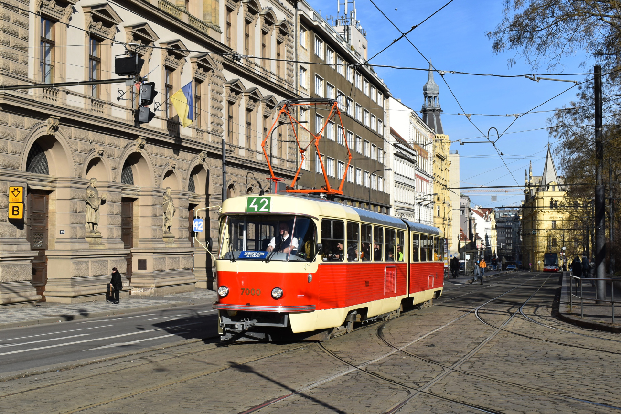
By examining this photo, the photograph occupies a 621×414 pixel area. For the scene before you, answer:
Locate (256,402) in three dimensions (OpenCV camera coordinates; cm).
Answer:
(-66, 237, 805)

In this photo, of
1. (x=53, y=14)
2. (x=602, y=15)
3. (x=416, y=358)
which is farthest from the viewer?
(x=53, y=14)

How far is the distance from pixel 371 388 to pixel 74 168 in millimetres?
18635

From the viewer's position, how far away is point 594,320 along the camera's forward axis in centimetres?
1809

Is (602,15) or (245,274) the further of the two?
(602,15)

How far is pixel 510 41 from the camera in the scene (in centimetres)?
1952

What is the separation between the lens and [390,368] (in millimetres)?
10680

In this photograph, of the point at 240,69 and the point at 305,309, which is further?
the point at 240,69

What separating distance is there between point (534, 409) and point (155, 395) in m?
4.64

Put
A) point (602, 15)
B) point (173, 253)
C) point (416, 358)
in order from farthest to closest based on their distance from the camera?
point (173, 253), point (602, 15), point (416, 358)

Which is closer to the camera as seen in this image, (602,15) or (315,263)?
(315,263)

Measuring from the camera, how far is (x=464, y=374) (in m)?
10.3

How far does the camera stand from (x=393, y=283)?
18703 millimetres

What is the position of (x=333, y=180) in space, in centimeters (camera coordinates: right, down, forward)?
(179, -212, 5266)

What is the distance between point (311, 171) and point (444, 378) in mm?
39794

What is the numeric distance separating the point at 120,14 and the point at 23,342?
17.2 meters

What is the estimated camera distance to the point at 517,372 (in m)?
10.5

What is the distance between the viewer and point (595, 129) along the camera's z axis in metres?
22.8

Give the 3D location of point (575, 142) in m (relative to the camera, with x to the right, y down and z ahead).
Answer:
(9.77, -2.38, 24.55)

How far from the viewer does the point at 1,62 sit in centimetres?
2130

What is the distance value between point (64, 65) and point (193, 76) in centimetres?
963

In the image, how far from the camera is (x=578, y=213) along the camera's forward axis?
71.4 metres

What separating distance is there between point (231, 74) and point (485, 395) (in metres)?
31.0
